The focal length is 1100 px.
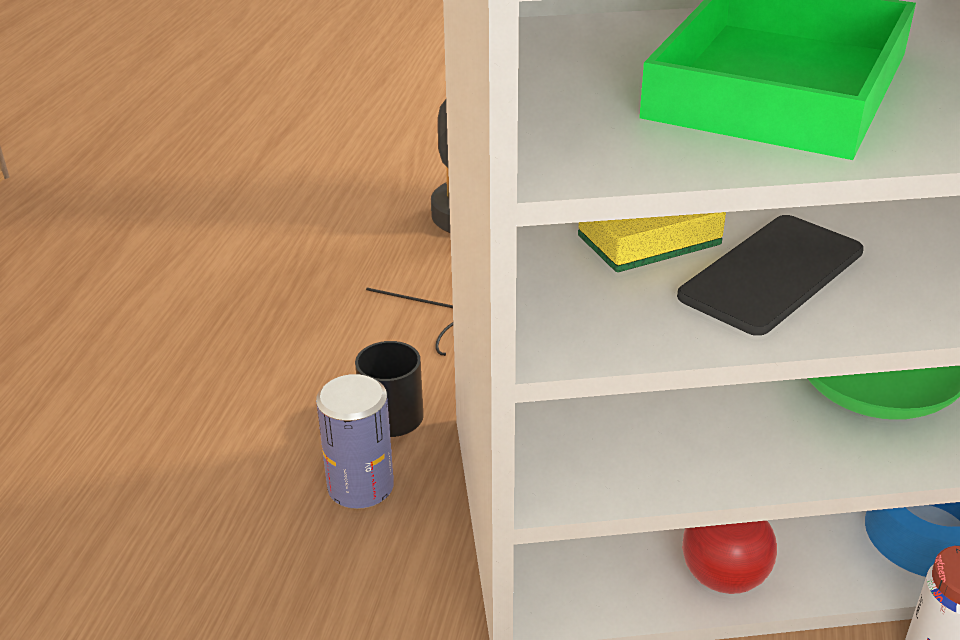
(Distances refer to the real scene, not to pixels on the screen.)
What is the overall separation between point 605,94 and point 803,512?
1.183 ft

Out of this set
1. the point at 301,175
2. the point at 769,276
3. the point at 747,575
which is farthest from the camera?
the point at 301,175

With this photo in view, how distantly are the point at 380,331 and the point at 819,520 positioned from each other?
54.9 centimetres

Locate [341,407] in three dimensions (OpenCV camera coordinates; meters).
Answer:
(-0.128, 0.081, 1.012)

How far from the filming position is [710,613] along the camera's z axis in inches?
37.26

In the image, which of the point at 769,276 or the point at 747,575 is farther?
the point at 747,575

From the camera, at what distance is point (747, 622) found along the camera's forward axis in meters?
0.938

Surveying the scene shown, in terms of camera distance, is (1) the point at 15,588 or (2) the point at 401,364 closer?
(1) the point at 15,588

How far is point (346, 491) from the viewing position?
1.058 m

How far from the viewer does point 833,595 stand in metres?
0.961

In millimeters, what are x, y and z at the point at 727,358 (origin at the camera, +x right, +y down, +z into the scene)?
(174, 27, 774)

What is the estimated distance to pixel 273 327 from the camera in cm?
132.3

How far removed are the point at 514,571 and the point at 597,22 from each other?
0.484 metres

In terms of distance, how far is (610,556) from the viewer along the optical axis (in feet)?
3.282

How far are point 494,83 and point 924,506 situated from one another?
0.670 meters

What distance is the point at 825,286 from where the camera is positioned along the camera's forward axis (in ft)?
2.776

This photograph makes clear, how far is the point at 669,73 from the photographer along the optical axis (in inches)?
29.01
